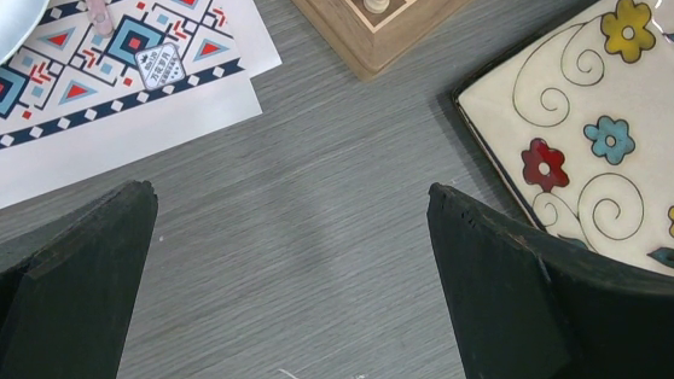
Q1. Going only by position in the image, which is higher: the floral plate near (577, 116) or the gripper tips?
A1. the floral plate near (577, 116)

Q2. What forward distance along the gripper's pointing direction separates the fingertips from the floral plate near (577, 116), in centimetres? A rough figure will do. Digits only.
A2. 14

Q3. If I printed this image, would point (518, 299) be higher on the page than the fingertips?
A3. no

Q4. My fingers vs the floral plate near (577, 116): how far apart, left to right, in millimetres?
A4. right: 204

